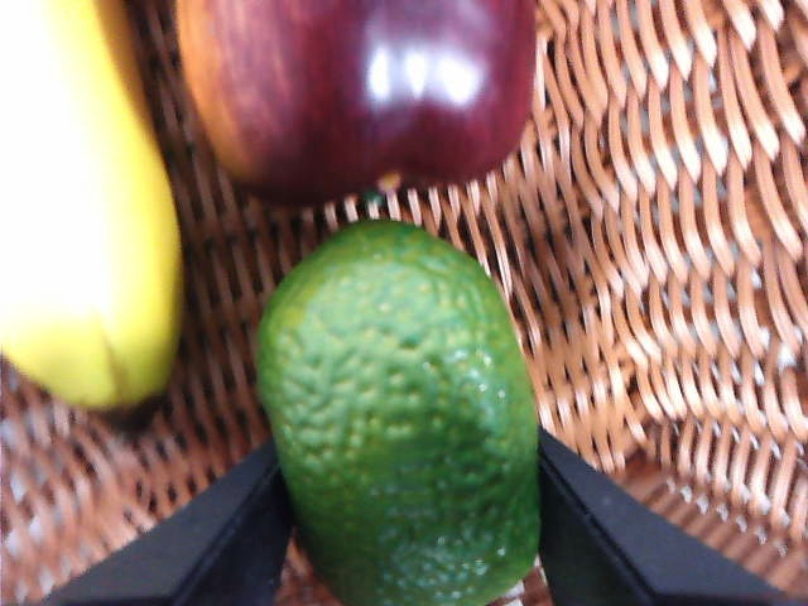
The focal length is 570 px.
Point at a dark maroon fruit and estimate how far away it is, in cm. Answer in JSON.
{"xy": [368, 89], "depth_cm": 8.7}
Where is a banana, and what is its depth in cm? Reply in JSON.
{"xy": [76, 215], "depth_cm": 10.1}
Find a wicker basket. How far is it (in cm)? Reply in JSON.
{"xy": [657, 253], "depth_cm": 13.8}
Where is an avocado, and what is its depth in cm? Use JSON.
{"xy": [398, 418], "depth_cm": 8.2}
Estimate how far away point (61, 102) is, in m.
0.100
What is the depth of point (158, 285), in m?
0.111
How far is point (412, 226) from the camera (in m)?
0.102
